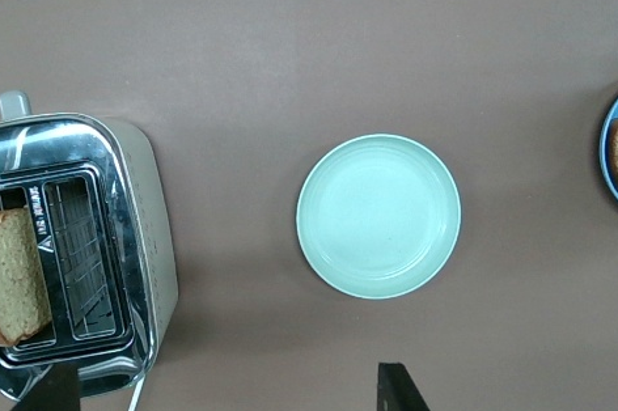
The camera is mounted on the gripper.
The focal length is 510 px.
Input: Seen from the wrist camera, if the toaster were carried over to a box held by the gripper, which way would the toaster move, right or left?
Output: right
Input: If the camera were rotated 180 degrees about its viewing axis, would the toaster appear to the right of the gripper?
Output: yes
